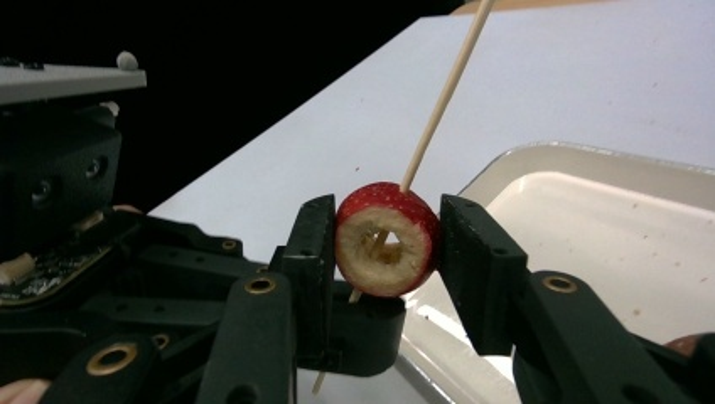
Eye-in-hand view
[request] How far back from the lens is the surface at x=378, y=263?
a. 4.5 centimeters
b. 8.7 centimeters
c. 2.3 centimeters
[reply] b
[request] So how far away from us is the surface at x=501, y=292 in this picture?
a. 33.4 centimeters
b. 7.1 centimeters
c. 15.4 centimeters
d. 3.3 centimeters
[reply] b
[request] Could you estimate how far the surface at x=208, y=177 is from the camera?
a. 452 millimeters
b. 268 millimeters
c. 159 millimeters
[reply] a
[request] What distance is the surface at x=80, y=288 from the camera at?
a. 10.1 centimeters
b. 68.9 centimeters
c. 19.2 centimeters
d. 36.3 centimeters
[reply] a
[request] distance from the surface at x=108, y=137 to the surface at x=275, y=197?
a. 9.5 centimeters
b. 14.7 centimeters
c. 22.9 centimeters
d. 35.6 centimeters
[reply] c
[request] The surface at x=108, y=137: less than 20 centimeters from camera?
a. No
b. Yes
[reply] b
